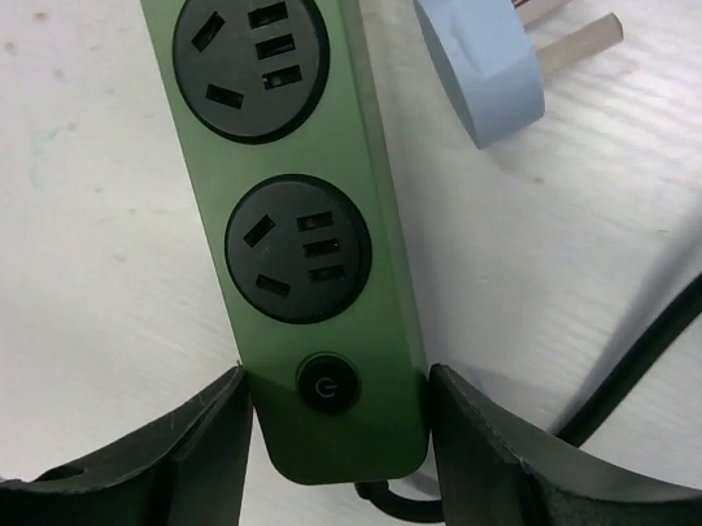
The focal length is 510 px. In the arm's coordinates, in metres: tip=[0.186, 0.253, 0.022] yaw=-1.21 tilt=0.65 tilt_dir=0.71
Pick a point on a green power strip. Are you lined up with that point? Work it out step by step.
Green power strip: pixel (267, 79)
Spot straight below the gripper: (341, 377)
Error right in the image ≈ -0.008 m
Error up in the image ≈ 0.076 m
Image right, in the arm's axes = (cos(yaw), sin(yaw)) = (cos(-1.21), sin(-1.21)) = (0.353, -0.936)
Image up, in the arm's axes = (-sin(yaw), cos(yaw)) = (0.936, 0.353)
Move = error right × image right + error up × image up = -0.008 × (0.353, -0.936) + 0.076 × (0.936, 0.353) = (0.068, 0.034) m
Target = tip + move = (0.186, 0.253) + (0.068, 0.034) = (0.254, 0.287) m
Distance to move = √(0.068² + 0.034²) = 0.076 m
Lined up (within 0.02 m)? 0.076 ≥ 0.02, so no
